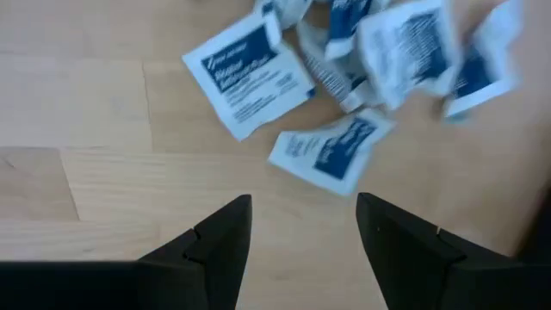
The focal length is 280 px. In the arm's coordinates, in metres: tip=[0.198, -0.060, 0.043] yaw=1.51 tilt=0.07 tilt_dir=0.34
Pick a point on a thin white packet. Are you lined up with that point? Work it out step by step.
Thin white packet: at (408, 44)
Spot straight below the gripper: (295, 156)
Gap right in the picture ≈ 0.049 m
Gap up in the picture ≈ 0.057 m
Picture right, in the arm's axes = (cos(yaw), sin(yaw)) = (cos(1.51), sin(1.51)) = (0.061, 0.998)
Picture up, in the arm's axes = (-sin(yaw), cos(yaw)) = (-0.998, 0.061)
Move = gap right · picture right + gap up · picture up = 0.049 · (0.061, 0.998) + 0.057 · (-0.998, 0.061) = (-0.054, 0.052) m
Target = tip + move = (0.198, -0.060) + (-0.054, 0.052) = (0.144, -0.008) m
Distance to move = √((-0.054)² + 0.052²) = 0.075 m
Lined up (within 0.02 m)? 0.075 ≥ 0.02, so no
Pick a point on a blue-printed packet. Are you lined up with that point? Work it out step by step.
Blue-printed packet: at (247, 70)
Spot straight below the gripper: (295, 156)
Gap right in the picture ≈ -0.024 m
Gap up in the picture ≈ 0.045 m
Picture right, in the arm's axes = (cos(yaw), sin(yaw)) = (cos(1.51), sin(1.51)) = (0.061, 0.998)
Picture up, in the arm's axes = (-sin(yaw), cos(yaw)) = (-0.998, 0.061)
Move = gap right · picture right + gap up · picture up = -0.024 · (0.061, 0.998) + 0.045 · (-0.998, 0.061) = (-0.046, -0.021) m
Target = tip + move = (0.198, -0.060) + (-0.046, -0.021) = (0.152, -0.081) m
Distance to move = √((-0.046)² + (-0.021)²) = 0.051 m
Lined up (within 0.02 m)? 0.051 ≥ 0.02, so no
